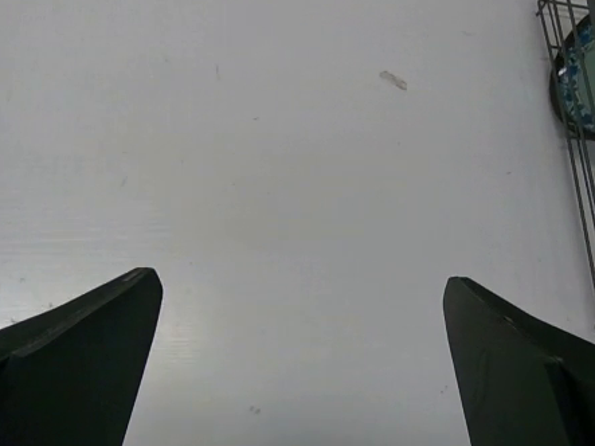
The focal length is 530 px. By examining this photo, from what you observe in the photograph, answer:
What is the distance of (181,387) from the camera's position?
404mm

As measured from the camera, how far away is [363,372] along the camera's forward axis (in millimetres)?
438

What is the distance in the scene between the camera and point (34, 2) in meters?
0.464

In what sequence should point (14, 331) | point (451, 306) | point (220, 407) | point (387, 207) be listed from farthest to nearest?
point (387, 207)
point (220, 407)
point (451, 306)
point (14, 331)

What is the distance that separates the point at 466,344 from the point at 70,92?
1.381 ft

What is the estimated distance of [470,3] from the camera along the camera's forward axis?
1.902 ft

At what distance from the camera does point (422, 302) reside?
467 millimetres

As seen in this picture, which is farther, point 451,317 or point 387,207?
point 387,207

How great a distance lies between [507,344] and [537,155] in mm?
501

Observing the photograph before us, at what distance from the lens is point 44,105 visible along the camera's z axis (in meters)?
0.440

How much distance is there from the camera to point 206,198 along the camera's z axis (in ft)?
1.474

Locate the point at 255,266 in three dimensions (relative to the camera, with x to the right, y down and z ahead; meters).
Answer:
(-0.034, 0.036, 0.442)

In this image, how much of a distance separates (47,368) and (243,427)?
0.339 metres

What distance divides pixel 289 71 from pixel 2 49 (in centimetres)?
24.4

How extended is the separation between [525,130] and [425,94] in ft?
0.387

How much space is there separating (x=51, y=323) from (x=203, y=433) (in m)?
0.327

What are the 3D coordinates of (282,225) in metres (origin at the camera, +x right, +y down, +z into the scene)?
(-0.012, 0.002, 0.458)

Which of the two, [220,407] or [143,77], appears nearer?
[220,407]

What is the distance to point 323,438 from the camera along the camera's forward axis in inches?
16.40

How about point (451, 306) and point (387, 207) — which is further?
point (387, 207)

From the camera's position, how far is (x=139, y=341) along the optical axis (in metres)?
0.139

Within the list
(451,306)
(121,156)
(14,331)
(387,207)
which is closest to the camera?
(14,331)

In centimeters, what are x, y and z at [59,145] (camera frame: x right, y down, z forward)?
(-19.2, -6.3, 43.4)
